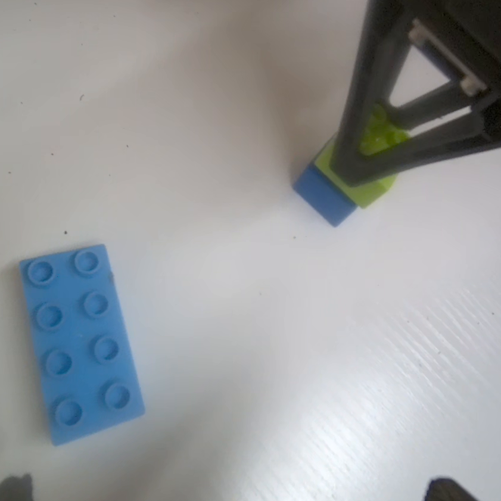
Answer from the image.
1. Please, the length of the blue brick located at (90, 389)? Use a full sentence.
The maximum extent of the blue brick located at (90, 389) is roughly 6.2 centimeters.
